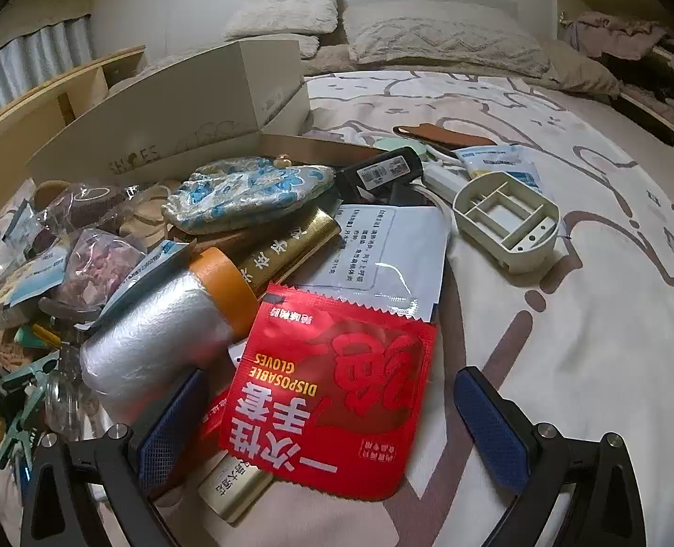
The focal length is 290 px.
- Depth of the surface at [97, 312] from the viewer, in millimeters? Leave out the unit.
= 94
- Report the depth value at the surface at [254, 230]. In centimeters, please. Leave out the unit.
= 12.9
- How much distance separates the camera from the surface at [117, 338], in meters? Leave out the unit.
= 0.083
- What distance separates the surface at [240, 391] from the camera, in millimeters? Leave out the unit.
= 86
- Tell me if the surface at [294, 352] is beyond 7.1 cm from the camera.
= yep
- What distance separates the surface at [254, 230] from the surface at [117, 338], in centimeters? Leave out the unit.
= 7.7
